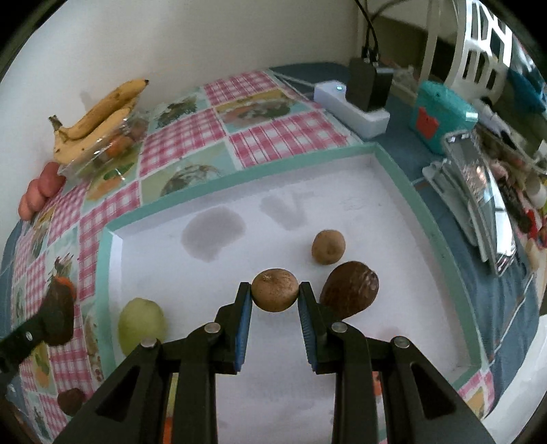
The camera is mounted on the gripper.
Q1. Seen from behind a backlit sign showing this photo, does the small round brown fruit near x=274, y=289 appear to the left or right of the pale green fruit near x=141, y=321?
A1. Left.

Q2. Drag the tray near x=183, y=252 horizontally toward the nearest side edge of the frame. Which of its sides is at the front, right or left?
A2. Left.

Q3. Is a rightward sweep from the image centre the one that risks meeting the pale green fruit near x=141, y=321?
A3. No.

